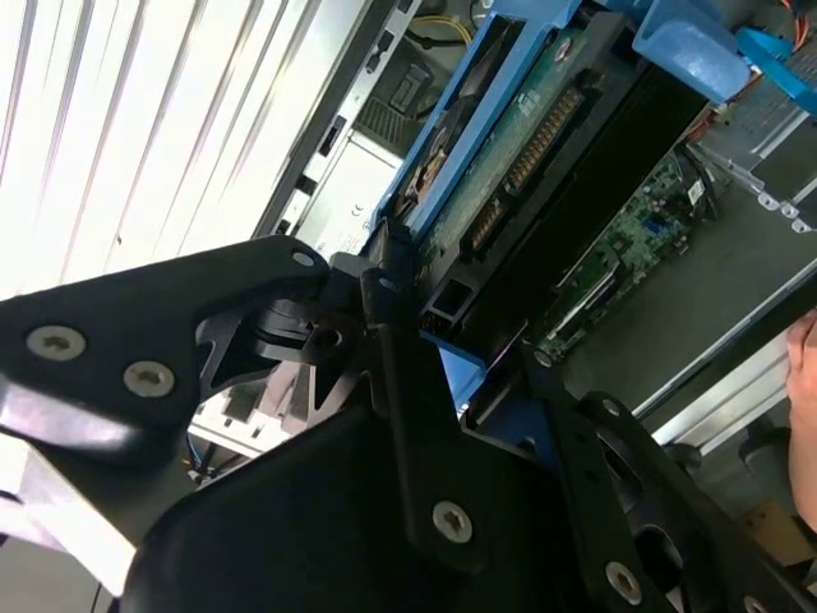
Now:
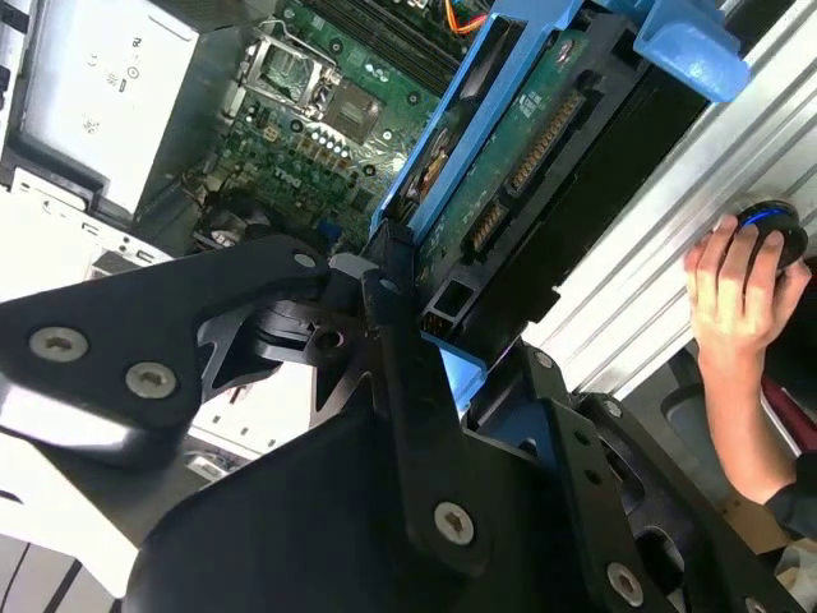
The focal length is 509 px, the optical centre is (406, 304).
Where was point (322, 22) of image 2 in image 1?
hidden
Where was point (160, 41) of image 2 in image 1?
hidden
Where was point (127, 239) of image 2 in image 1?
hidden
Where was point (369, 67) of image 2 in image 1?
hidden
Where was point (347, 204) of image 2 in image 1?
hidden
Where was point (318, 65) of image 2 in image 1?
hidden
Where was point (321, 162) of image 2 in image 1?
hidden
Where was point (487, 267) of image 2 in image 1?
moved
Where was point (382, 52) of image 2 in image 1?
hidden
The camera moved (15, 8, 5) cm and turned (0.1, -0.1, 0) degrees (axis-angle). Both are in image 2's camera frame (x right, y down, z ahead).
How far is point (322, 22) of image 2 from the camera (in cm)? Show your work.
In image 1: hidden, so can't triangulate
Estimated depth ≈ 40.0 cm
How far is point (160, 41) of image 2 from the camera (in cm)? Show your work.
In image 1: hidden, so can't triangulate
Estimated depth ≈ 28.4 cm
